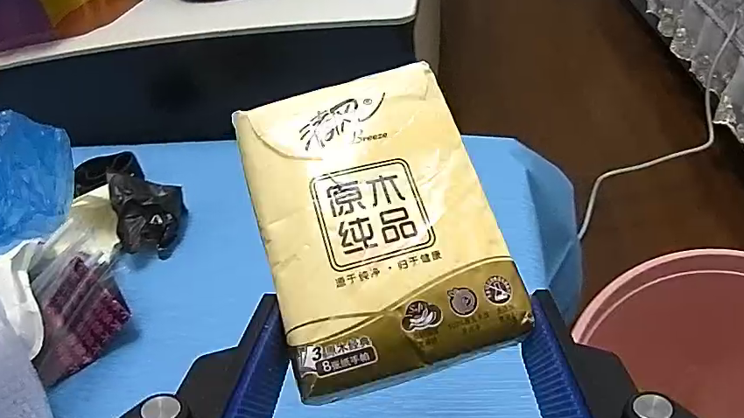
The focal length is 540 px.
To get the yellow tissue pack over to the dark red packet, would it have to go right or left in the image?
Left
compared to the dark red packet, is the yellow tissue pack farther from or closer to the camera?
Closer
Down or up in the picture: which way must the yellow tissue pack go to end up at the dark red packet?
Down
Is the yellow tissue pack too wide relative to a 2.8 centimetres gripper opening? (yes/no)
Yes
